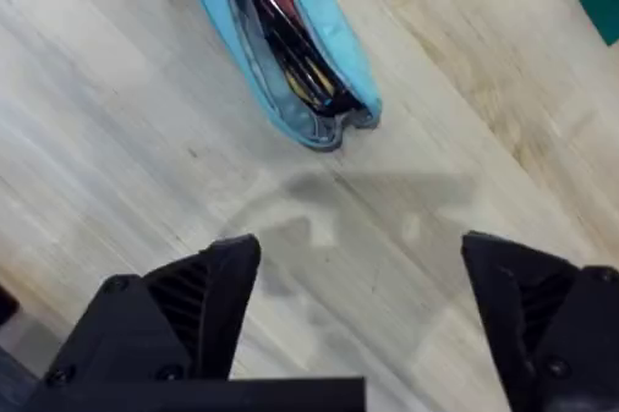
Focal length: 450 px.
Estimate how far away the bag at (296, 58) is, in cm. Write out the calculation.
True span ≈ 8.1 cm
Edge pixels: (250, 85), (350, 28)
Apparent span = √((350 − 250)² + (85 − 28)²) = 115 px
Distance from the camera = focal length × true span / apparent span = 450 × 8.1 / 115 = 31.7 cm
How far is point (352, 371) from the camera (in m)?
0.428
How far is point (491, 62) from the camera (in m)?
0.407
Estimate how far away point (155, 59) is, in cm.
37.5
